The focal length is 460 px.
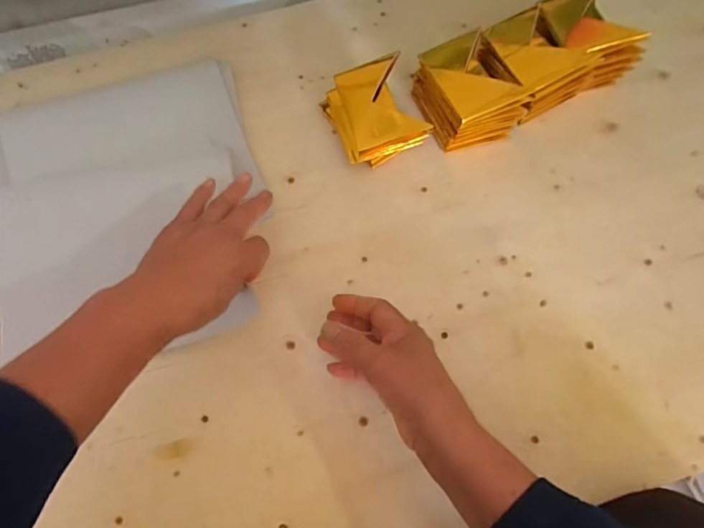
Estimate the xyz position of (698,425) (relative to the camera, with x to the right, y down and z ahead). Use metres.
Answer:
(0.289, 0.136, 0.418)

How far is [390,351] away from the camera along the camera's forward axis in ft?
1.101

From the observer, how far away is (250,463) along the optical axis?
378 millimetres

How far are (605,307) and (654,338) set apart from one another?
0.046 metres

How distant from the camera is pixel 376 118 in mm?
484

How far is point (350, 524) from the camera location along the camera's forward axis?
14.42 inches

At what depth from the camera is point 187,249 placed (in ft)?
1.101

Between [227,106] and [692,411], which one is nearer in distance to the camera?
[692,411]

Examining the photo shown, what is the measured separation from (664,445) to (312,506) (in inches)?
11.54

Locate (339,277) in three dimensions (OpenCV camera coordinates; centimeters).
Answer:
(-1.4, 1.4, 45.0)

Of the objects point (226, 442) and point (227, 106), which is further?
point (227, 106)

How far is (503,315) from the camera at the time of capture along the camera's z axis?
1.453ft

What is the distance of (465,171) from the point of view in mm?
507

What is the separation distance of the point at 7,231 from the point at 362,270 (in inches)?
14.03

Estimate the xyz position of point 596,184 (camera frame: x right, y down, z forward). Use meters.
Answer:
(0.256, -0.085, 0.515)

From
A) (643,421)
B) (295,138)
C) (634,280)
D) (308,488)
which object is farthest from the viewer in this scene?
(295,138)

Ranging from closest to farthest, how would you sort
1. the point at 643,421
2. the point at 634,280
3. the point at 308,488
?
1. the point at 308,488
2. the point at 643,421
3. the point at 634,280

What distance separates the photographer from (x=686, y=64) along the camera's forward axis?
59.8 cm

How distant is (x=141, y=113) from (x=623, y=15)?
61.1 centimetres

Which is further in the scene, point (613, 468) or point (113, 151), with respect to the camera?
point (113, 151)

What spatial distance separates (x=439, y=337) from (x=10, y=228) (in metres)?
0.433

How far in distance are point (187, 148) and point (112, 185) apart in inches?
3.42

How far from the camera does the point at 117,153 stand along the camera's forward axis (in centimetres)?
47.1
